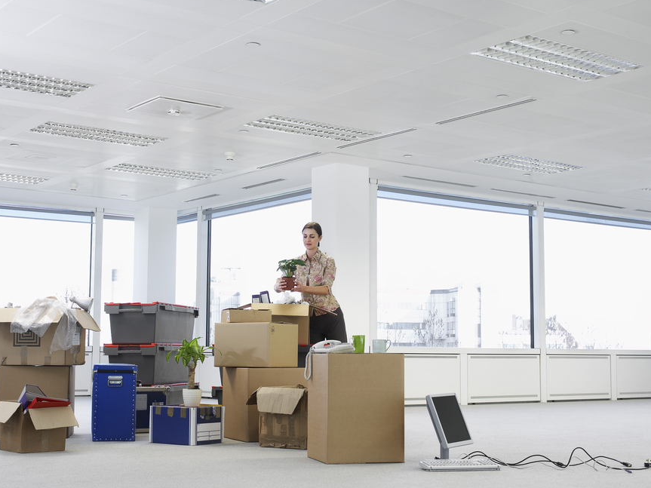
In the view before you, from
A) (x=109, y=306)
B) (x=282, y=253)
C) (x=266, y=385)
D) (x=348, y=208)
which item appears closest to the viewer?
(x=266, y=385)

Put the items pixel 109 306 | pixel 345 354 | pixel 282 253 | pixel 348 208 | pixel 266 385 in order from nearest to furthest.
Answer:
pixel 345 354 < pixel 266 385 < pixel 109 306 < pixel 348 208 < pixel 282 253

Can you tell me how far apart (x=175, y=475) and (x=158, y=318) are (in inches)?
115

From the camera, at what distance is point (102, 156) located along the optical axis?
7771 mm

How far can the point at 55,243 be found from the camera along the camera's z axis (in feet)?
34.7

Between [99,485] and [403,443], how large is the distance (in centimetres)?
171

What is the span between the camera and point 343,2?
4.13 m

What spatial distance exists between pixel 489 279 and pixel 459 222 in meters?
0.85

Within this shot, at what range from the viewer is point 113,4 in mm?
4161

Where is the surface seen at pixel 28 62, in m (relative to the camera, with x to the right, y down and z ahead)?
(-1.99, -1.22, 5.04)

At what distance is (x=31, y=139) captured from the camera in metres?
7.06

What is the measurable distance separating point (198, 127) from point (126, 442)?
285 centimetres

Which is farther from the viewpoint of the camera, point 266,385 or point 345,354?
point 266,385

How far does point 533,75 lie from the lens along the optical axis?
5.30m

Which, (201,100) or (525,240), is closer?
(201,100)

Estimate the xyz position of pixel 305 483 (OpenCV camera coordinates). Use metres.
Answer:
(-0.10, 1.15, 3.65)

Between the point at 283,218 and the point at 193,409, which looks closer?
the point at 193,409

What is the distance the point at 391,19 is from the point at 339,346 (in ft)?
6.23

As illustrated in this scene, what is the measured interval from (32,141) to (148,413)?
3.03m

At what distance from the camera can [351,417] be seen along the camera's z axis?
13.9ft

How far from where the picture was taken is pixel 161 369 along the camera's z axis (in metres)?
6.47

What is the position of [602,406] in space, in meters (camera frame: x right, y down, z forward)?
(3.32, 1.95, 9.14)

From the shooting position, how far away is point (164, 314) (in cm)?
672
